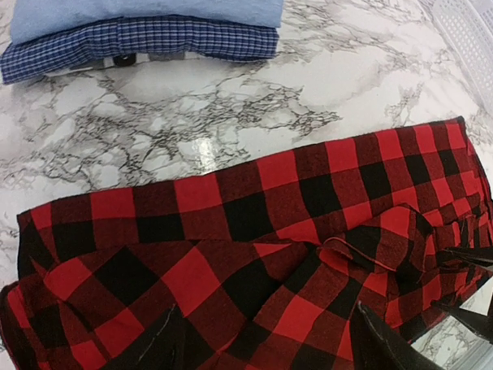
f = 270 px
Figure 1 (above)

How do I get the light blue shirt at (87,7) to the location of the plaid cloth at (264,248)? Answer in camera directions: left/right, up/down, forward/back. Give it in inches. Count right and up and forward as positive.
[5.9, -7.9, 2.0]
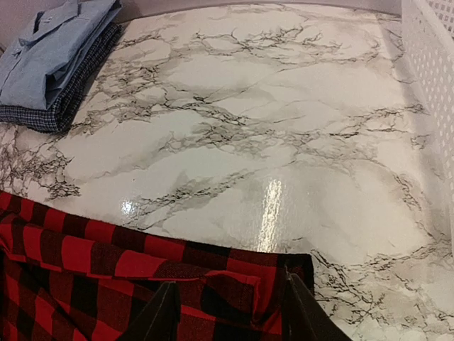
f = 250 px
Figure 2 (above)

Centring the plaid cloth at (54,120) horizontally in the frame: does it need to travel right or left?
right
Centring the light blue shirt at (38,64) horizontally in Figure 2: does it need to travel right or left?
right
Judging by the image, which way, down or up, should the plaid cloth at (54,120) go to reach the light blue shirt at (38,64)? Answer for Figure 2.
up
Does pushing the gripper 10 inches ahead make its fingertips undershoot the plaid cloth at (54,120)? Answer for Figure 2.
No
